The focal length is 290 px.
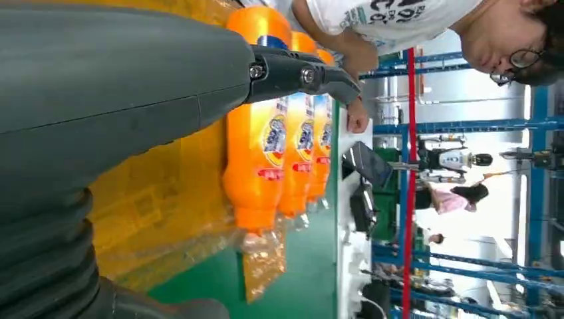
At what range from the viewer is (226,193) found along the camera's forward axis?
36.2 centimetres

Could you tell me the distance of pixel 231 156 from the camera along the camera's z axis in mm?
335

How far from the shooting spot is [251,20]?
33.8cm

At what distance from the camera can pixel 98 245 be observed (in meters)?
0.23

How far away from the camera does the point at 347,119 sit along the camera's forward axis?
87.1cm
